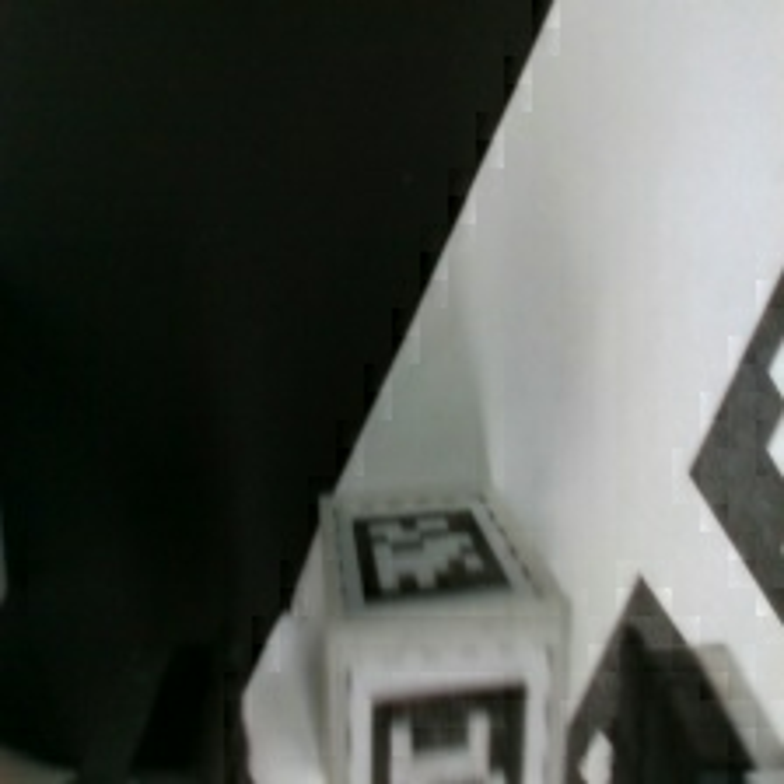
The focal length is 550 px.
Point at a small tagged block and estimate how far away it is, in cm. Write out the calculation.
Position in the image: (446, 642)
Endpoints: (327, 638), (561, 638)
Apparent span = 561 - 327 = 234 px
Actual span ≈ 2.9 cm
Distance = focal length · actual span / apparent span = 550 · 2.9 / 234 = 6.8 cm
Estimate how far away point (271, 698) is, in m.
0.096
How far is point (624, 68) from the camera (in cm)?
9.3
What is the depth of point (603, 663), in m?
0.106
